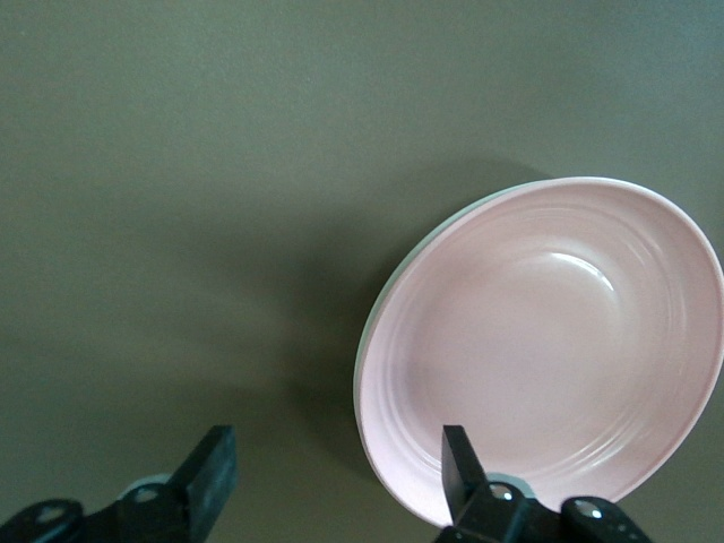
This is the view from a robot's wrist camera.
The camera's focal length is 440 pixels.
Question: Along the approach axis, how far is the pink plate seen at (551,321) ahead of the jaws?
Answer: About 7.1 centimeters, forward only.

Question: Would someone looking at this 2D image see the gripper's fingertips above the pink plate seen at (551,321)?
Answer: No.

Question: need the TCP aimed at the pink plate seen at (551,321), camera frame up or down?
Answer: Direction: up.

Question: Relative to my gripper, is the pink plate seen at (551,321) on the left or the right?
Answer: That's right.

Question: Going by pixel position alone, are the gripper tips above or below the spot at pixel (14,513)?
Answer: The gripper tips appear above the spot at pixel (14,513) in the photo.

